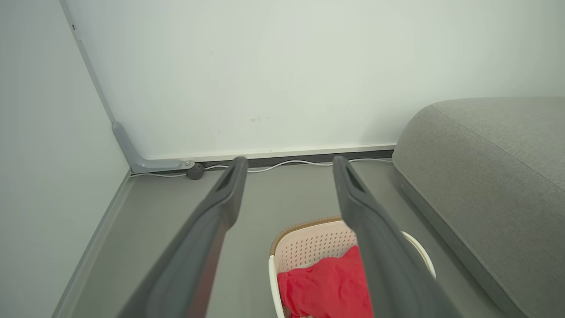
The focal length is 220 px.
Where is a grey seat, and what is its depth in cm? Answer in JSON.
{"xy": [479, 153], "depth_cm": 40.6}
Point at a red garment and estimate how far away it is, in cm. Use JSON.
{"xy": [324, 290], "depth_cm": 37.6}
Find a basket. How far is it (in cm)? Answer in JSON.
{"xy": [320, 239], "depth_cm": 44.6}
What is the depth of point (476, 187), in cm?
40.4
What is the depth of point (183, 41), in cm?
48.6
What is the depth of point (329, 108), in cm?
66.0
